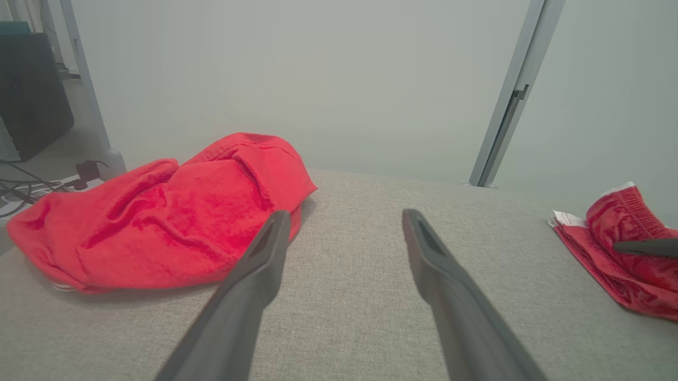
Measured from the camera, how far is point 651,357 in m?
0.191

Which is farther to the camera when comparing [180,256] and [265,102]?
[265,102]

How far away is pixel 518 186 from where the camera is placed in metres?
0.727

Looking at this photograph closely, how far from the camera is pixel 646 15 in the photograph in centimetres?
52.3

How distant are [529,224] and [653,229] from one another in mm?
114

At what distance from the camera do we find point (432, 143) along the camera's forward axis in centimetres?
68.2

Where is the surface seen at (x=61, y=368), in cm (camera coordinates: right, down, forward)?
(-17.0, 10.9, 16.6)

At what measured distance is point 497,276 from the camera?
0.253 metres

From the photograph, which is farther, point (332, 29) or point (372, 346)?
point (332, 29)

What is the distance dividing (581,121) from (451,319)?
81.7cm

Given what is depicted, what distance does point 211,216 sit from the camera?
0.819 ft

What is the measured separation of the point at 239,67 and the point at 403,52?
0.355 m

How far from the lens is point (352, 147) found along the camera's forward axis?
70.0 centimetres

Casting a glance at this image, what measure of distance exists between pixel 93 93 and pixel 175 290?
70.8cm

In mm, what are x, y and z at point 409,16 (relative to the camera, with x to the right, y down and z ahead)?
(144, -353, 566)

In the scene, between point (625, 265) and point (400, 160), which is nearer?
point (625, 265)

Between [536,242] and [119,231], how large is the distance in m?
0.408

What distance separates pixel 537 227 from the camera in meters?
0.332

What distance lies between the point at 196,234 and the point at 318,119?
490mm

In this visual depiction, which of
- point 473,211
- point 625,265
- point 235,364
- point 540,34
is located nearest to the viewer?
point 235,364

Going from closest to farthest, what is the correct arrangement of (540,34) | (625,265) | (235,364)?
(235,364)
(625,265)
(540,34)

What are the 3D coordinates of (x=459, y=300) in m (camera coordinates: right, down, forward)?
(0.030, 0.027, 0.068)

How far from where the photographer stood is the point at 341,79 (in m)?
0.628
